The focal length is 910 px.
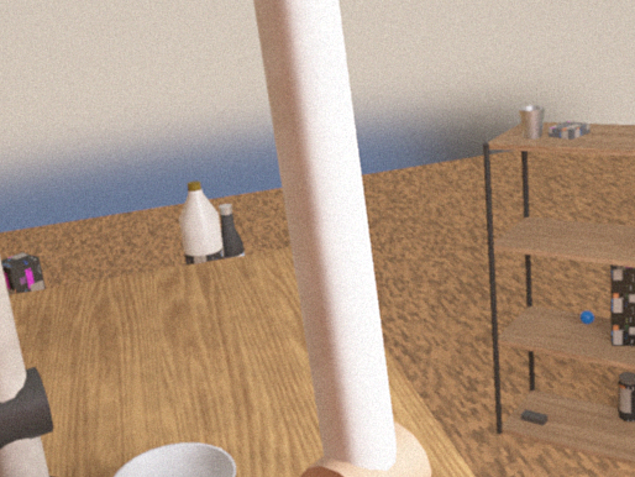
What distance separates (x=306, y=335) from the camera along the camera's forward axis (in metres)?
0.848

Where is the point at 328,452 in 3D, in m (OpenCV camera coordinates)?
(0.010, 0.204, 0.875)

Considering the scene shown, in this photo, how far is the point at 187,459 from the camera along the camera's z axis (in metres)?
1.133

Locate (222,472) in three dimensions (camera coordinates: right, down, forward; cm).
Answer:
(-11.4, 28.2, 109.9)

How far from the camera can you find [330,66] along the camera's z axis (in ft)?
2.480

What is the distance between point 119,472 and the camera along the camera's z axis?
108.9 centimetres

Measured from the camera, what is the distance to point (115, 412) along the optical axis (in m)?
1.306

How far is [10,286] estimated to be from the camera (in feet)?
6.327

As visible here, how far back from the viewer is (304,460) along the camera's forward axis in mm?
1147

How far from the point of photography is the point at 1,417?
38.58 inches

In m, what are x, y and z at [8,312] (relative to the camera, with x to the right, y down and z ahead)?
(-0.338, 0.081, 0.979)

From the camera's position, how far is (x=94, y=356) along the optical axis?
1.490 meters
